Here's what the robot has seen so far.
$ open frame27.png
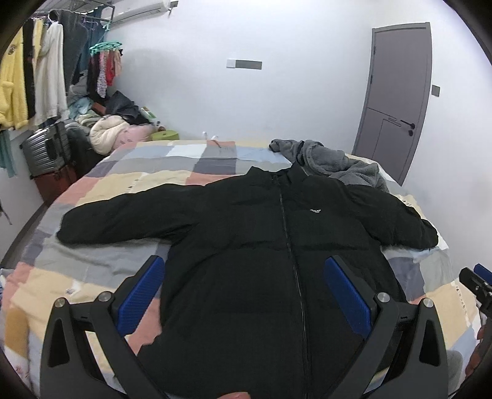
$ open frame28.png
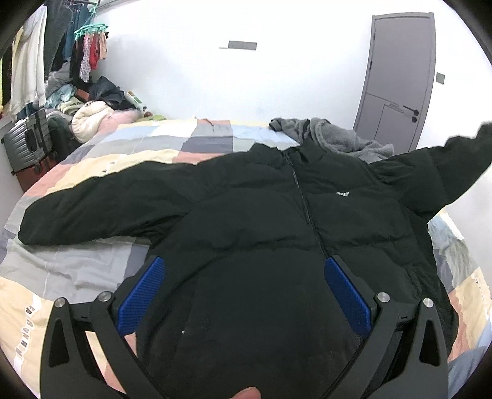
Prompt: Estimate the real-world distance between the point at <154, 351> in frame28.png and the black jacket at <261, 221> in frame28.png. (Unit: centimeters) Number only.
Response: 25.3

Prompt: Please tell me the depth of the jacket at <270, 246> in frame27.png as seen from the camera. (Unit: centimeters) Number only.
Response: 41.7

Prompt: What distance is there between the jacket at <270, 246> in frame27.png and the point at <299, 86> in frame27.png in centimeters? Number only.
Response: 181.0

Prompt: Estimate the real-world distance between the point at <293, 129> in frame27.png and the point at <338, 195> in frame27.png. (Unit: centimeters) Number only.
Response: 156.2

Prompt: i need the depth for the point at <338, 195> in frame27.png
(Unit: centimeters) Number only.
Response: 53.8

